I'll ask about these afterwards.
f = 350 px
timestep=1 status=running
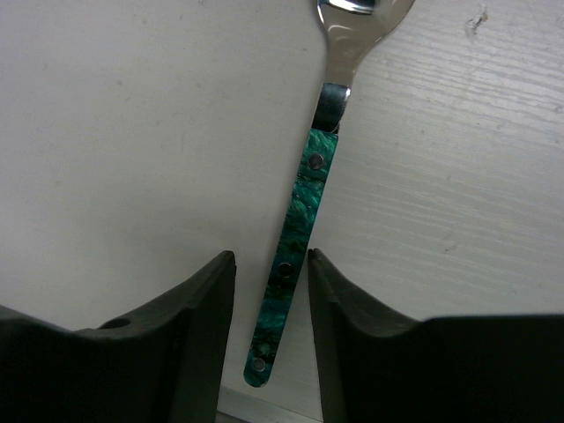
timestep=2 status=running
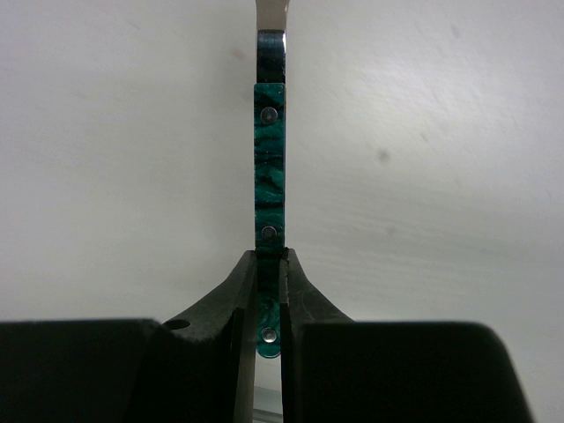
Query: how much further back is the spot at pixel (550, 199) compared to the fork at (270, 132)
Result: 3.4 in
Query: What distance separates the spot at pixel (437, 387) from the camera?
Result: 1.2 in
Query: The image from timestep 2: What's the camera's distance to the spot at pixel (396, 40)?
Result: 8.2 in
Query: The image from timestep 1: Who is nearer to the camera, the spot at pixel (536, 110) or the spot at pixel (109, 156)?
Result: the spot at pixel (536, 110)
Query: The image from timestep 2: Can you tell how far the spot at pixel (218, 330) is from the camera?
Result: 2.7 in
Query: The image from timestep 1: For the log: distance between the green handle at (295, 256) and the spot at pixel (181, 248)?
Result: 2.1 in
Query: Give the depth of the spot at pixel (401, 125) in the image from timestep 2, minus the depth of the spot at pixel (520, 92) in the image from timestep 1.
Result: 3.0 in
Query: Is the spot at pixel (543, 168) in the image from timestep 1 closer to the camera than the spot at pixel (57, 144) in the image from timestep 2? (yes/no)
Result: yes
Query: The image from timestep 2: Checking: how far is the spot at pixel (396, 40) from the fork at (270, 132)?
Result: 5.4 in
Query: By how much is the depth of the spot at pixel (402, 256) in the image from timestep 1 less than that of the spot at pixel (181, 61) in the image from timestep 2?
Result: 2.8 in
